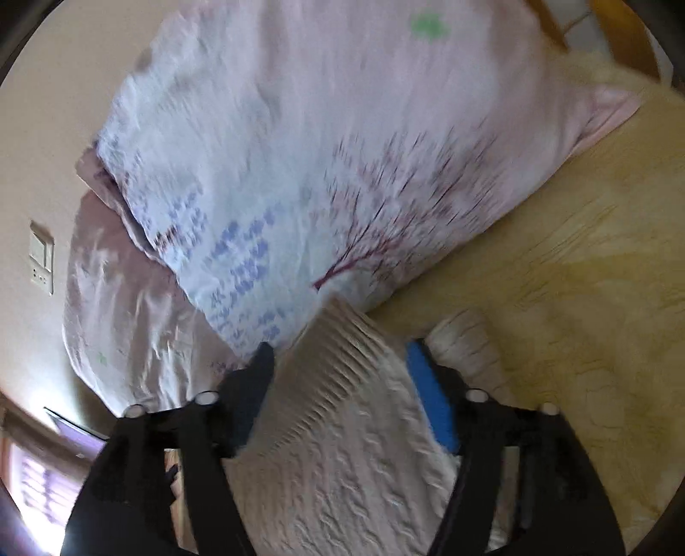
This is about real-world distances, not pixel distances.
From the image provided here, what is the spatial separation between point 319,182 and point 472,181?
0.281 ft

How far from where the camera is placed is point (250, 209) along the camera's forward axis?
15.4 centimetres

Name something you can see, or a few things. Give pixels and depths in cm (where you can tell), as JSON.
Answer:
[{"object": "pillow", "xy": [321, 171], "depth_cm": 13.5}, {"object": "bed", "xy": [578, 300]}]

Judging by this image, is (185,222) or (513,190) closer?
(513,190)

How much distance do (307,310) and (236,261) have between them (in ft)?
0.203

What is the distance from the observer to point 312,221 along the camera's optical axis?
15.1cm

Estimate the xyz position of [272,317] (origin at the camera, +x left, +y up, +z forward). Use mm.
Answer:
(53, -30, 196)

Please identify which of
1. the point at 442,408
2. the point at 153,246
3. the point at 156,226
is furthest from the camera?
the point at 153,246

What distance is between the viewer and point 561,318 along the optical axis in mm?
106

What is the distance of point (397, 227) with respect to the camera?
0.478 ft

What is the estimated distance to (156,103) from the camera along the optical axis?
147 millimetres

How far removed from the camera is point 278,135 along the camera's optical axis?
129mm

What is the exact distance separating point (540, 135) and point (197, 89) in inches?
9.09

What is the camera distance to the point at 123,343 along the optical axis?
0.842ft

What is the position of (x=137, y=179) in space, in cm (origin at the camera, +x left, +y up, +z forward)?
(20.2, 9.8, 18.8)

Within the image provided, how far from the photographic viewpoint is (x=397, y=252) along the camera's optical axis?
0.155 m

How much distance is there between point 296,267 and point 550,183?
19.5 centimetres

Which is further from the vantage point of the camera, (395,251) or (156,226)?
(156,226)
